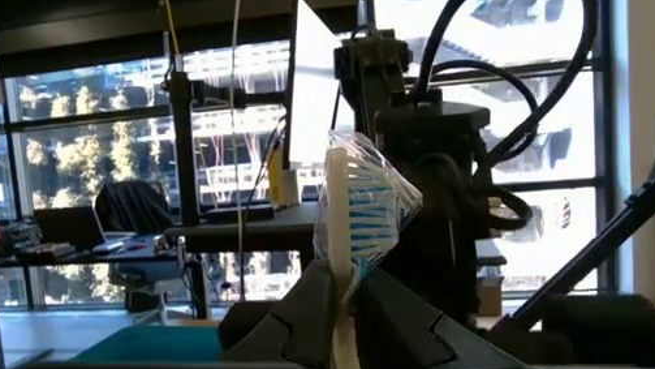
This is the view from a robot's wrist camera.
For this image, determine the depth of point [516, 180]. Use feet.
10
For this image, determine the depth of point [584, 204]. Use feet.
10
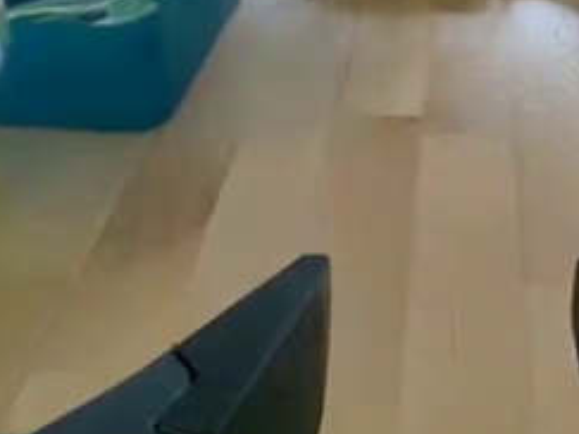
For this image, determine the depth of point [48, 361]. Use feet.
1
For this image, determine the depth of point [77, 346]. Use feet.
1
